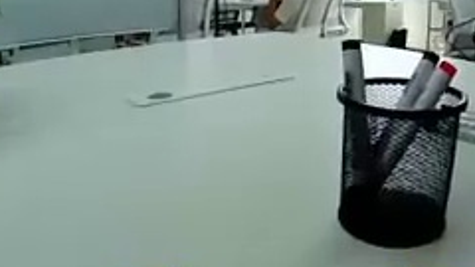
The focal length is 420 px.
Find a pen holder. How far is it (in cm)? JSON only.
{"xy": [396, 151], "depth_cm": 24.7}
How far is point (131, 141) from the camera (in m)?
0.454
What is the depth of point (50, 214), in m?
0.291
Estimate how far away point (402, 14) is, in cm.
509.9
